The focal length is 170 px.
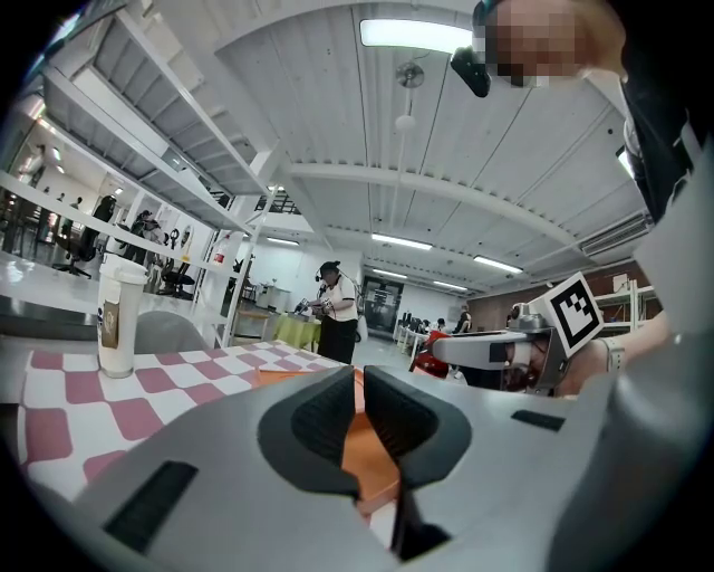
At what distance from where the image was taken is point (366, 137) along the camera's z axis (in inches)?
64.14

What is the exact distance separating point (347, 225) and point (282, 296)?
2.73 metres

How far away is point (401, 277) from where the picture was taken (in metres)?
4.99

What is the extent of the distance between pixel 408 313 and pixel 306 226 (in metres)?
3.77

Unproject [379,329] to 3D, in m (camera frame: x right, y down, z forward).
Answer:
(0.674, 1.281, 4.816)

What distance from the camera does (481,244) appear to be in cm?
312.5

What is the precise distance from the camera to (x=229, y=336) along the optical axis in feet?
4.59

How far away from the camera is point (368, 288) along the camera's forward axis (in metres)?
5.00

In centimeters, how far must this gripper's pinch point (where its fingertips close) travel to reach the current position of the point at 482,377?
14.2

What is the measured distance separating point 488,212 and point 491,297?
12.848 ft

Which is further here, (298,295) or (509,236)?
(298,295)

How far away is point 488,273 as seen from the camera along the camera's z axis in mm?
4093

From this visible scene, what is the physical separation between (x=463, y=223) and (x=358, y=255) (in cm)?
277.2

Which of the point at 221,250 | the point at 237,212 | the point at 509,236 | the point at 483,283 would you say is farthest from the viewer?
the point at 483,283

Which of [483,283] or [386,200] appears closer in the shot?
[386,200]

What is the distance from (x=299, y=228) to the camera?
426.6cm

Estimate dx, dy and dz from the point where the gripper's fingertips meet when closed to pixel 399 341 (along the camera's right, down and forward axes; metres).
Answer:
(1.238, 1.567, 4.547)

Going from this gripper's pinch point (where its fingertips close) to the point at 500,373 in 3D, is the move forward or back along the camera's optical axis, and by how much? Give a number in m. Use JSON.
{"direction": "forward", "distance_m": 0.022}

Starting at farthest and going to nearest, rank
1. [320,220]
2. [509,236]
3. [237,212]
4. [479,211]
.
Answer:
[320,220], [509,236], [479,211], [237,212]

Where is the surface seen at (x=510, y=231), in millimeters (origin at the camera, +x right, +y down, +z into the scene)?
(2821, -984, 2389)

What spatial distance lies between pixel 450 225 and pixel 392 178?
1625mm

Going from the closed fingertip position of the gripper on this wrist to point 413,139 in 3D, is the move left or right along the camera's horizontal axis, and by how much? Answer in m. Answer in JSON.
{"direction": "right", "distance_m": 0.624}

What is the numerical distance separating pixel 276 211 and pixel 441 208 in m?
4.54

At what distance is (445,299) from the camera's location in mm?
4768

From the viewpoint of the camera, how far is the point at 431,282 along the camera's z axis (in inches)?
187.47

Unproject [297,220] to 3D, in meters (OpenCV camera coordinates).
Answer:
(-1.626, -1.769, 4.304)

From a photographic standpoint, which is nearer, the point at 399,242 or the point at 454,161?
the point at 454,161
